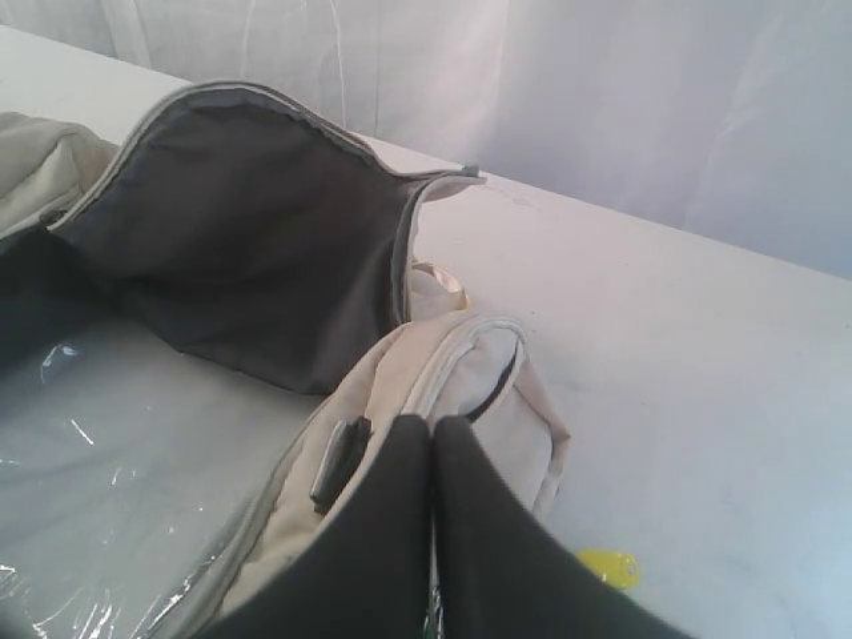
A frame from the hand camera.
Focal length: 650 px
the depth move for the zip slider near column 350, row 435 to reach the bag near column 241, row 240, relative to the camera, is farther
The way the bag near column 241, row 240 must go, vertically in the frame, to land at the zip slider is down.
